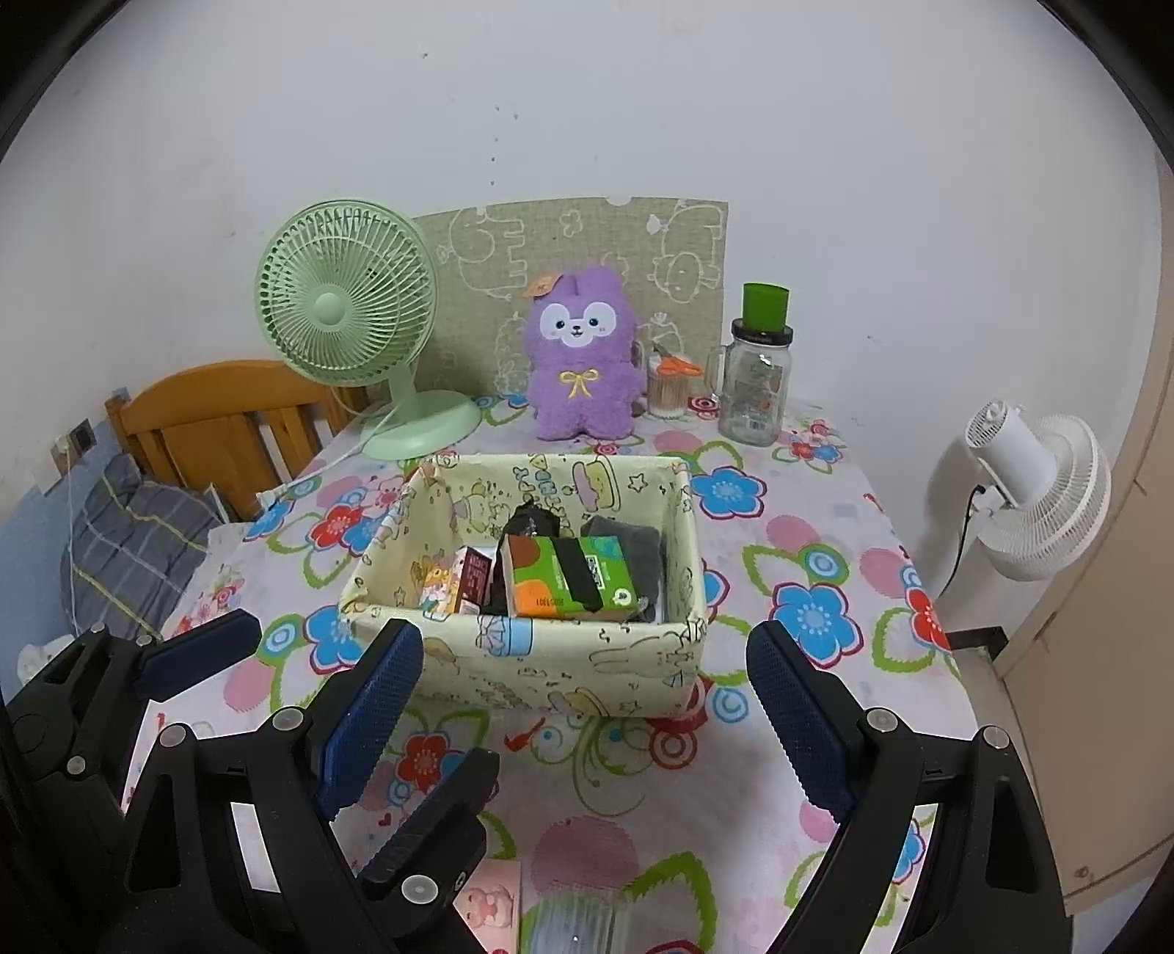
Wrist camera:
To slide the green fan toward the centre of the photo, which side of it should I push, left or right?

Left

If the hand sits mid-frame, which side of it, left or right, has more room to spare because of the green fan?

Right

